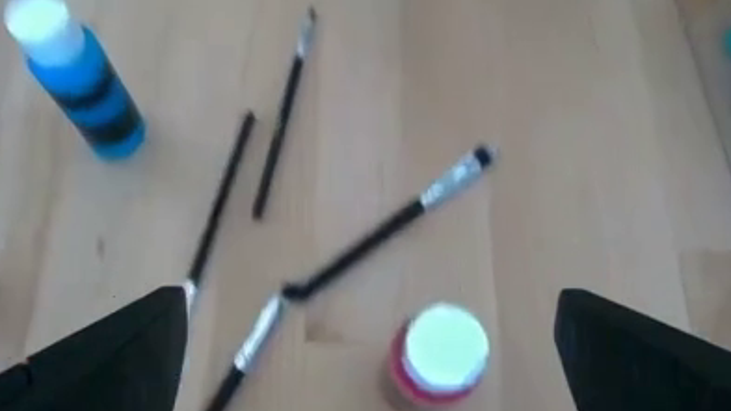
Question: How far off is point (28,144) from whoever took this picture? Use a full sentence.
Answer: Point (28,144) sits 0.33 metres from the camera.

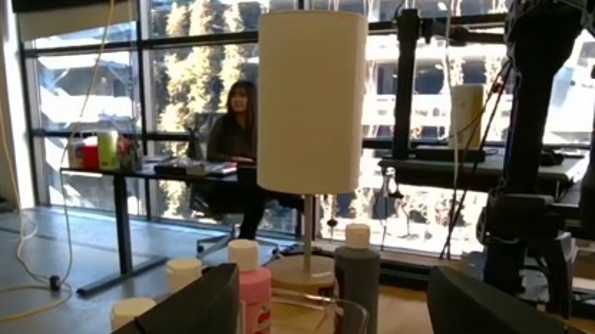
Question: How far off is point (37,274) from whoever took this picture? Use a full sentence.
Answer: Point (37,274) sits 2.99 metres from the camera.

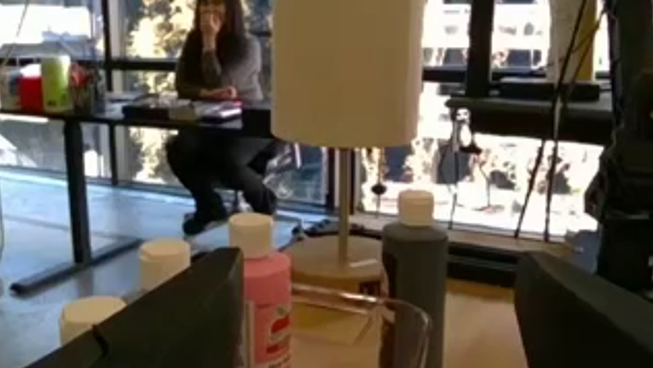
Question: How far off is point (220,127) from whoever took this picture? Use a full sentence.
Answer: Point (220,127) sits 2.21 metres from the camera.

